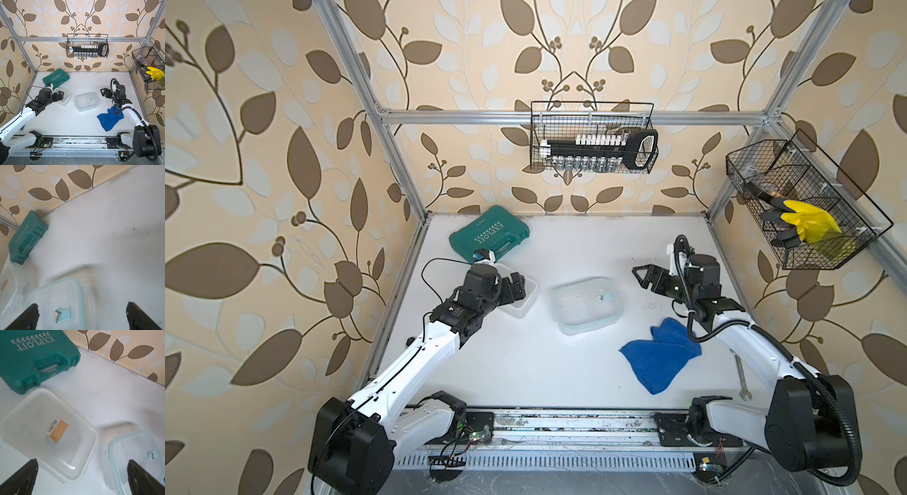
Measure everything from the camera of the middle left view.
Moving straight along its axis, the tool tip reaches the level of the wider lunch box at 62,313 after 10.8cm.
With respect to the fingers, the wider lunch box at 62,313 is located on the left.
